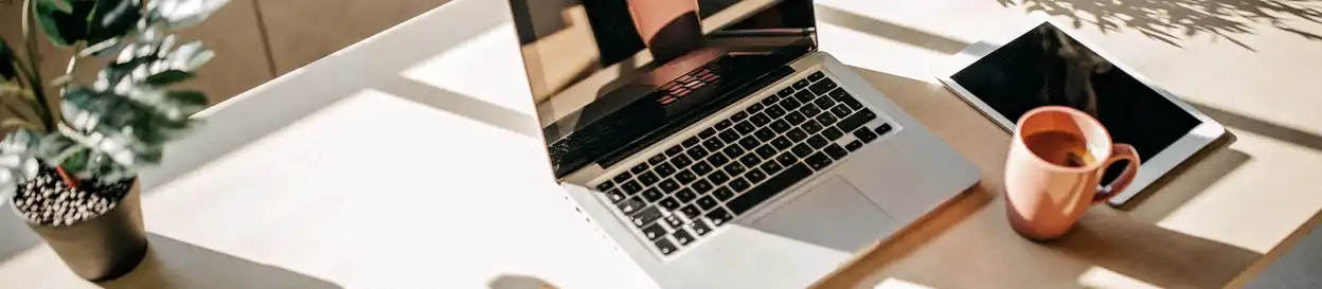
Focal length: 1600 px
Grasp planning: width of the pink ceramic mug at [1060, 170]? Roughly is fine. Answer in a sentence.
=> Measured across, the pink ceramic mug at [1060, 170] comes to 0.1m.
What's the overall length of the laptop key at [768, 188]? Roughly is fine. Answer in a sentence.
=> The true length of the laptop key at [768, 188], not its pixel size, is 0.1m.
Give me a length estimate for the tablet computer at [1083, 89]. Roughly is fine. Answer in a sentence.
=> Based on the photo, the length of the tablet computer at [1083, 89] is estimated at 0.2m.
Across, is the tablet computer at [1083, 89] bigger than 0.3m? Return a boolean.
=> False
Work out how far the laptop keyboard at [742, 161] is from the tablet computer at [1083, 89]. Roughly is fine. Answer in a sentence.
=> In the real scene, the laptop keyboard at [742, 161] and the tablet computer at [1083, 89] are separated by 0.3m, point to point.
